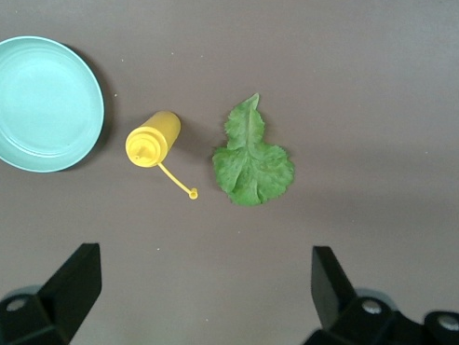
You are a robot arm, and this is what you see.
Operator: To carry something from the yellow squeeze bottle @ (x=149, y=144) over to the leaf, which direction in the camera image does the arm travel, right or left?
Robot: Right
Operator: Which side of the leaf, right or left in the image, would need padding to protect it from a sideways knock against the yellow squeeze bottle @ (x=149, y=144)?
Robot: Left
